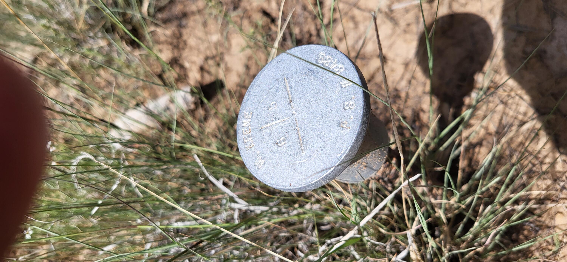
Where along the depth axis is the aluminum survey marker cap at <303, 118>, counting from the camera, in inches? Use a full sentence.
The depth of the aluminum survey marker cap at <303, 118> is 5.9in.
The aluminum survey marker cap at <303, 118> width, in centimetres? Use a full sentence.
The aluminum survey marker cap at <303, 118> measures 6.2cm across.
